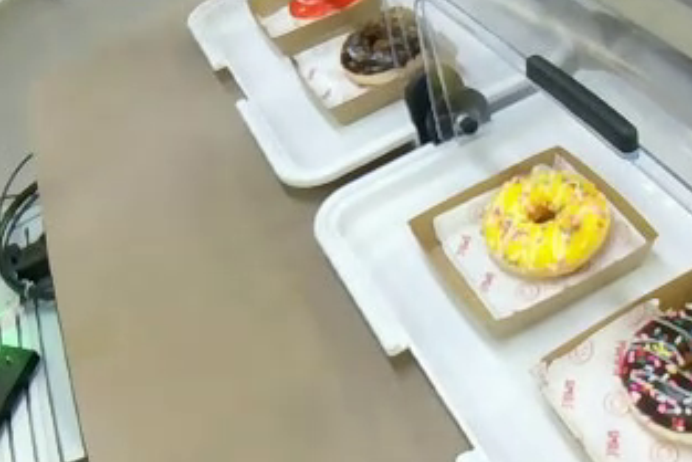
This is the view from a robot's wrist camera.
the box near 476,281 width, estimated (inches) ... 5.8
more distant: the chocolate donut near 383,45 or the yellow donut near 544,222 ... chocolate donut
